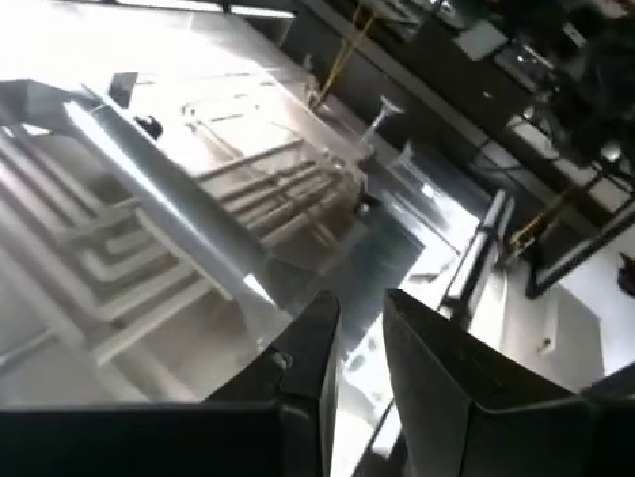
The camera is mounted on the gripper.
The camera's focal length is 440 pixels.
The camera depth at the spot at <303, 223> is 3.67 m.
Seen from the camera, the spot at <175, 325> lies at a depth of 2.72 m.
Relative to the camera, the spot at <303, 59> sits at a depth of 5.58 m.
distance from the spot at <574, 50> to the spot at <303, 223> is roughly 3.19 m
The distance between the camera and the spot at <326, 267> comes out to 3.41 m.
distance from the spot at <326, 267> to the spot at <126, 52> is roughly 2.56 m
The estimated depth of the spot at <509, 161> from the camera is 4.86 m.
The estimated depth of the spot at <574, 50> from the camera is 0.51 m.
